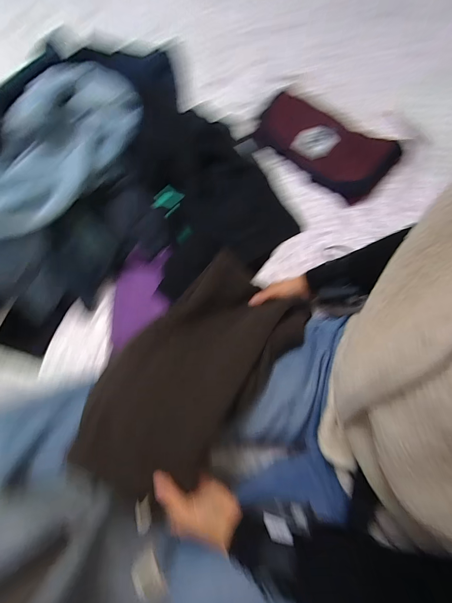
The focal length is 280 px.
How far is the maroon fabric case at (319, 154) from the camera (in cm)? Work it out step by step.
Opposite edges: (267, 105), (383, 179)
Physical size ≈ 37.5 cm
Size in the image = sqrt((383 - 267)^2 + (179 - 105)^2) = 138 px
Distance from the camera = focal length * physical size / size in the image = 280 * 37.5 / 138 = 76.1 cm
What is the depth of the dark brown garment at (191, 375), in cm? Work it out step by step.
Opposite edges: (245, 269), (93, 477)
Physical size ≈ 41.9 cm
Size in the image = sqrt((245 - 93)^2 + (477 - 269)^2) = 258 px
Distance from the camera = focal length * physical size / size in the image = 280 * 41.9 / 258 = 45.5 cm
